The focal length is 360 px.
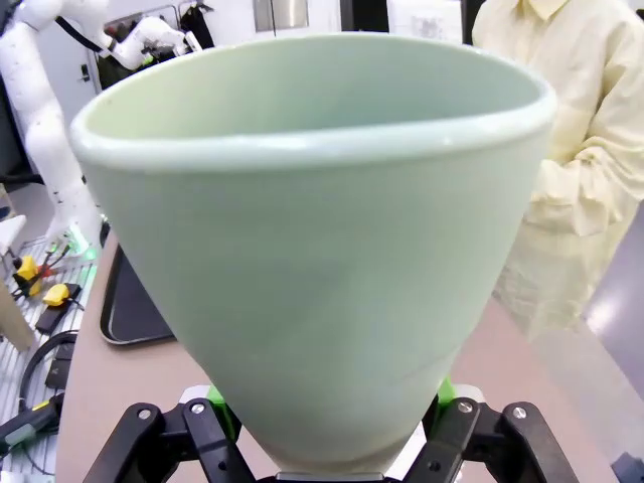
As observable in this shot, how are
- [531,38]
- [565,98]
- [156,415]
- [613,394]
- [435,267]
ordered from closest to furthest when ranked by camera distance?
1. [435,267]
2. [156,415]
3. [565,98]
4. [531,38]
5. [613,394]

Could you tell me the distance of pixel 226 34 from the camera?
131.65 inches

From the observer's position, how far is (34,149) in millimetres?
617

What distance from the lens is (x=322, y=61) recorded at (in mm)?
108

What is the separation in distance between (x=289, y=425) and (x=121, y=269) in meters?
0.579

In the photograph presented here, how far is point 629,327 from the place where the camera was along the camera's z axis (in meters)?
1.311

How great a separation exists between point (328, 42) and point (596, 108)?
576mm

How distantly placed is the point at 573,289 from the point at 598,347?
103.9 cm

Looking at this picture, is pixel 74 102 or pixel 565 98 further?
pixel 74 102

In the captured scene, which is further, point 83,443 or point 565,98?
point 565,98

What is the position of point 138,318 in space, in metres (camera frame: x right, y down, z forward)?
(-0.267, 0.091, 0.475)

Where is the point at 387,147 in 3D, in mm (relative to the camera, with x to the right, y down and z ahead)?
(9, -15, 48)

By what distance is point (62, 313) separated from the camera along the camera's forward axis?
683mm

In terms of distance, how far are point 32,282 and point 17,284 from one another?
4.7 cm

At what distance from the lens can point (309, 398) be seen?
82 mm

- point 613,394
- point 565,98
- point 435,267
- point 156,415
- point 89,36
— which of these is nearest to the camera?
point 435,267

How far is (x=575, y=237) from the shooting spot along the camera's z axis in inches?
20.86

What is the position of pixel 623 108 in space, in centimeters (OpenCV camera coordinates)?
(44.3, -21.7, 37.7)

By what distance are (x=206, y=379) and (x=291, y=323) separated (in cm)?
37.9

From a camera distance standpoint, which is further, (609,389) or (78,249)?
(609,389)

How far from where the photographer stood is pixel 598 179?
0.449m

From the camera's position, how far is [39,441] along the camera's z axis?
1.445 ft

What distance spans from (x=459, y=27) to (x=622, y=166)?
2.969 m
